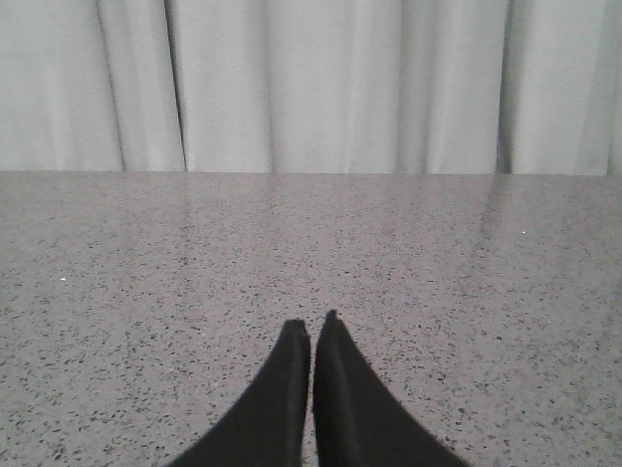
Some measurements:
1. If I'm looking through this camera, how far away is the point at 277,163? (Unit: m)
about 0.635 m
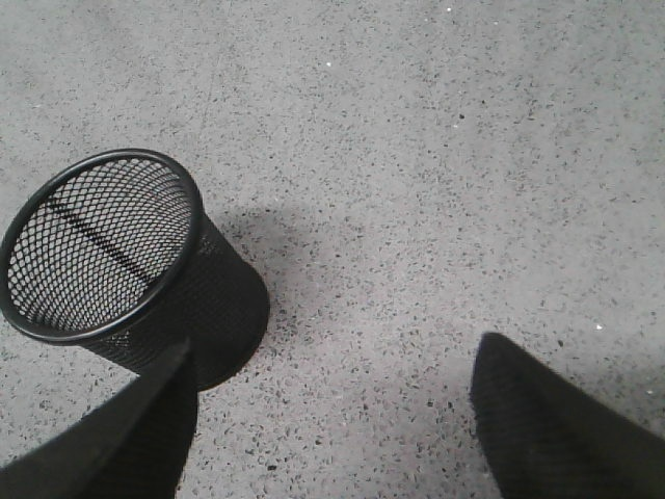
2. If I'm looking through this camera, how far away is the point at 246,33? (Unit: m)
about 0.416 m
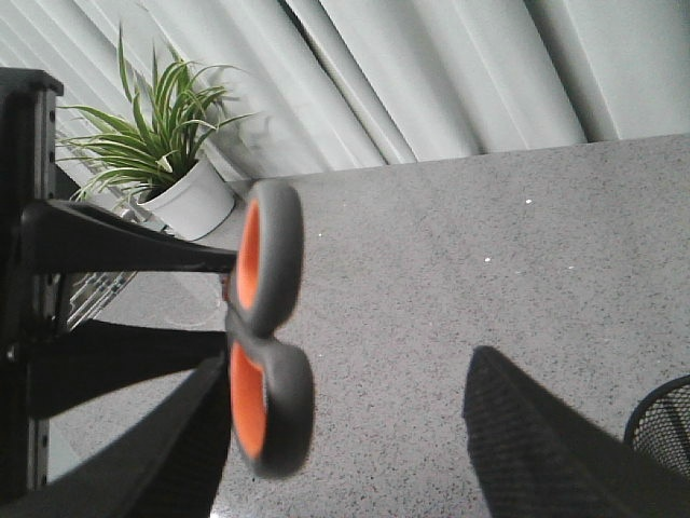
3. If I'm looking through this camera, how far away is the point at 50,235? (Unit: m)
about 0.182 m
